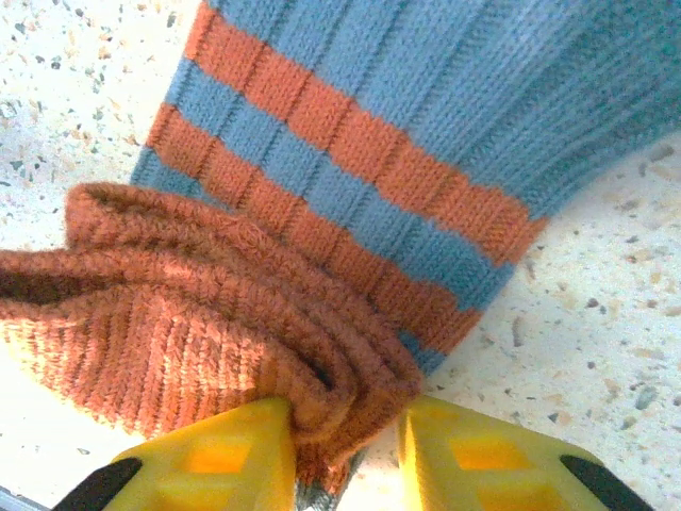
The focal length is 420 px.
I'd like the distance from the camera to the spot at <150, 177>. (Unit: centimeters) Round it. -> about 9 centimeters
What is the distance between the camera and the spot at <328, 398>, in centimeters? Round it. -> about 8 centimeters
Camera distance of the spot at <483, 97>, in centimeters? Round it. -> about 7 centimeters
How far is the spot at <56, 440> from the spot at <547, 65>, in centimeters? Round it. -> about 17 centimeters
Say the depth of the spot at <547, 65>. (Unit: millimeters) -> about 65 millimeters
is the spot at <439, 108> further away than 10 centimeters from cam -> no
